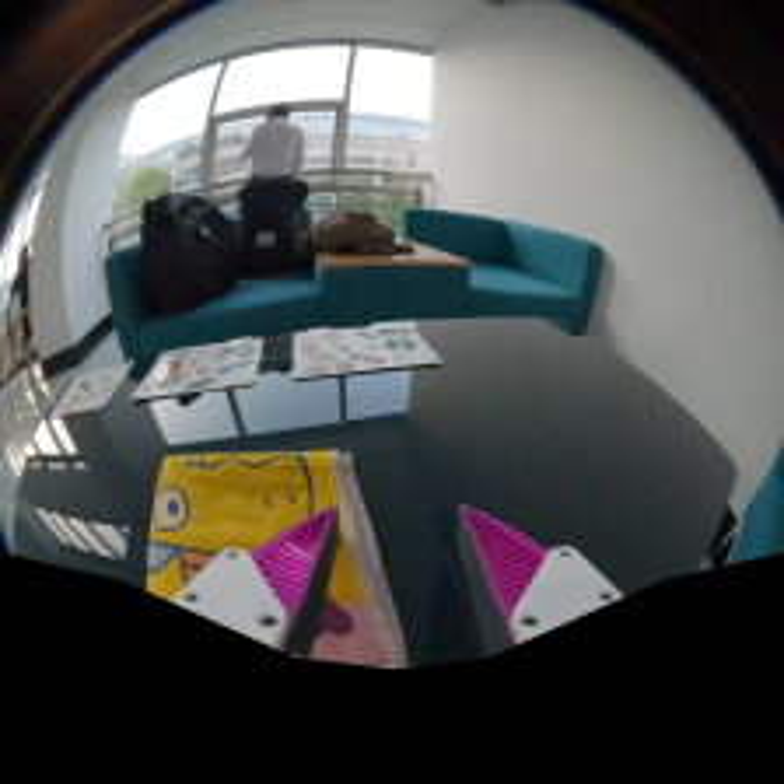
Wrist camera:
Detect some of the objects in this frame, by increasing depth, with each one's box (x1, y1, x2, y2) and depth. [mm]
yellow cartoon towel: [147, 452, 406, 665]; 181 mm
white sticker sheet: [133, 340, 262, 399]; 417 mm
white sticker sheet: [294, 322, 444, 378]; 479 mm
black backpack: [140, 192, 234, 315]; 665 mm
brown jacket: [312, 206, 413, 256]; 825 mm
wooden side table: [315, 242, 469, 326]; 873 mm
black backpack: [238, 175, 308, 276]; 962 mm
teal sofa: [105, 210, 602, 360]; 1443 mm

